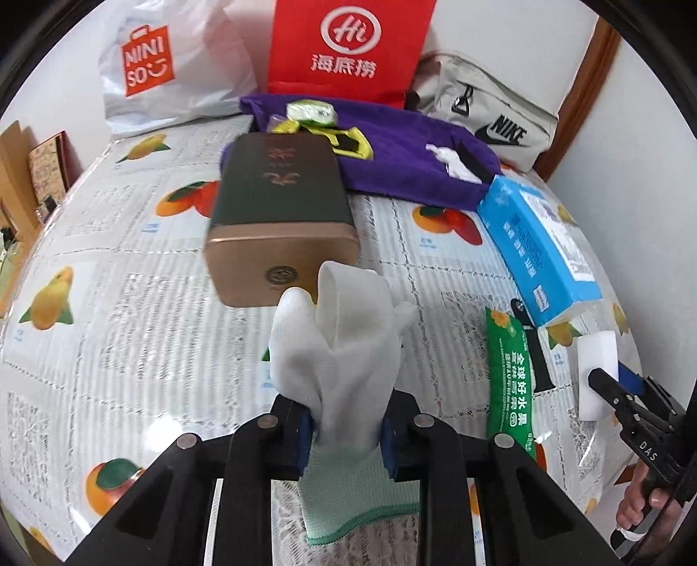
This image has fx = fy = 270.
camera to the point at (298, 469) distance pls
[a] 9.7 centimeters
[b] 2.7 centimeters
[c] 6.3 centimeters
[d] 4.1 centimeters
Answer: c
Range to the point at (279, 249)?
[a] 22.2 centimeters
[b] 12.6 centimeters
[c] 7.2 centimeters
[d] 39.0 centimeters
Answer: b
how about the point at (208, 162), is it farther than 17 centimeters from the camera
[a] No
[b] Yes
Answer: b
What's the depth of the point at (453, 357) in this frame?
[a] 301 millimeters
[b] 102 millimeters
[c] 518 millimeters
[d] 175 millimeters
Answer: d
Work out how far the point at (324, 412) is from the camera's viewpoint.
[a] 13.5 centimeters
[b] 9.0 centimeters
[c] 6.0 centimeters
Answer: b
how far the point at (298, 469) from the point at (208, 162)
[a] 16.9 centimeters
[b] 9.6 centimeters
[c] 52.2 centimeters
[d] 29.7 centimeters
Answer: d
